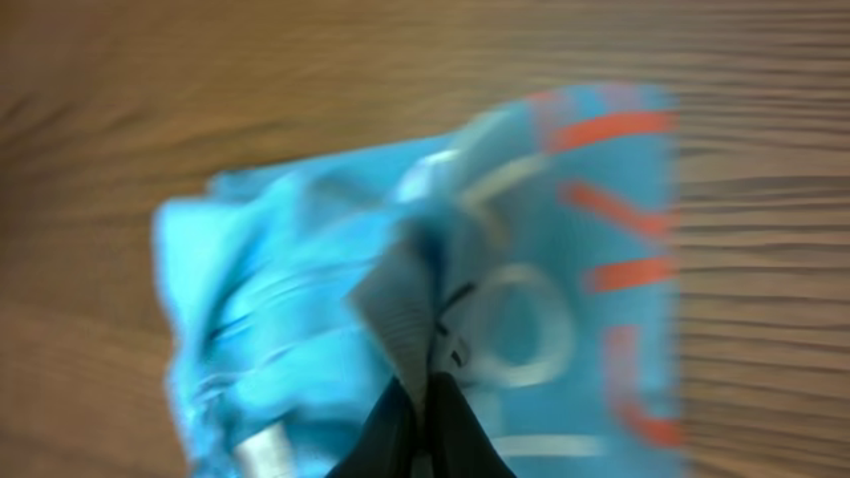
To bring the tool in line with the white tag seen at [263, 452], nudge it left.
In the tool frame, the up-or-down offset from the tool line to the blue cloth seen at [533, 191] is 17 mm up.
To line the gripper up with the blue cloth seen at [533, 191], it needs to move 43 mm right.
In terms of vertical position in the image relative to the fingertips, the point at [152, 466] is further down.
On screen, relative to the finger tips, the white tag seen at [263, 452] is lower.
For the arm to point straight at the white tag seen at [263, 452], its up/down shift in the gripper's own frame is 75 mm down.
